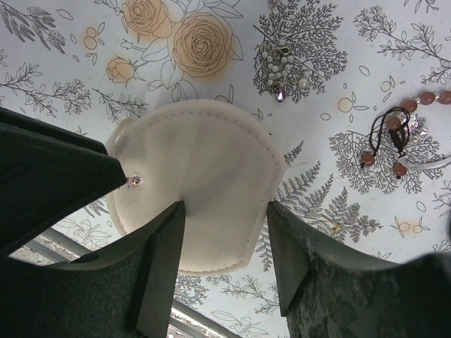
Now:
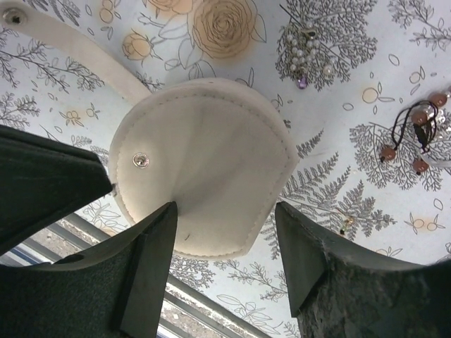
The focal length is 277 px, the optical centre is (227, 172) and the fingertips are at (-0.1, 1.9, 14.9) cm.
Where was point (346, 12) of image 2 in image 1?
[315, 29]
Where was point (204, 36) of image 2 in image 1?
[183, 57]
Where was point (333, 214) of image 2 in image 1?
[320, 222]
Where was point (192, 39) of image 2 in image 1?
[172, 60]
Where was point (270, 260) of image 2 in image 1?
[262, 273]
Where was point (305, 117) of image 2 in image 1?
[285, 128]
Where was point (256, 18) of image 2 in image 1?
[232, 38]
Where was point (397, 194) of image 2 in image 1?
[380, 199]
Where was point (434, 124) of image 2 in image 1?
[407, 129]
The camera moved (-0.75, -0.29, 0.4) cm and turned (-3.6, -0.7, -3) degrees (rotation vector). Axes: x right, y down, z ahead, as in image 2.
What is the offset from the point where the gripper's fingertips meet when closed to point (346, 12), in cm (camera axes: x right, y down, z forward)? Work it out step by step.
Match in image 1: (315, 29)
Lens distortion: small
Without the rotation = (315, 29) rotated by (3.6, 0.7, 3) degrees = (330, 11)
Disparity in x = 330 - 346 = -16 px
Pixels from centre = 330 - 227 = 103 px
Depth = (focal length * move right - pixels from centre * move ahead) / disparity = (277 * (-0.75) - 103 * 0.4) / (-16) = (-207.75 - 41.2) / (-16) = -248.95 / (-16) = 15.6 cm
Right of the camera ≈ 6.8 cm
Down from the camera ≈ -9.2 cm
From the fingertips = (right, down, depth) - fingertips = (6.8, -9.2, 15.6) - (-0.1, 1.9, 14.9) = (6.9, -11.1, 0.7) cm
Would the fingertips close on that exact spot? no
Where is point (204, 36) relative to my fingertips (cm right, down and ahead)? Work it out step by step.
Match in image 1: (183, 57)
Lens distortion: small
Without the rotation = (183, 57) rotated by (3.6, 0.7, 3) degrees = (192, 34)
Disparity in x = 192 - 204 = -12 px
Pixels from centre = 192 - 227 = -35 px
Depth = (focal length * move right - pixels from centre * move ahead) / disparity = (277 * (-0.75) - (-35) * 0.4) / (-12) = (-207.75 - (-14)) / (-12) = -193.75 / (-12) = 16.1 cm
Right of the camera = (x - centre x) * depth / focal length = (204 - 227) * 16.1 / 277 = -1.3 cm
Down from the camera = (y - centre y) * depth / focal length = (36 - 172) * 16.1 / 277 = -7.9 cm
From the fingertips = (right, down, depth) - fingertips = (-1.3, -7.9, 16.1) - (-0.1, 1.9, 14.9) = (-1.2, -9.8, 1.2) cm
Would the fingertips close on that exact spot? no
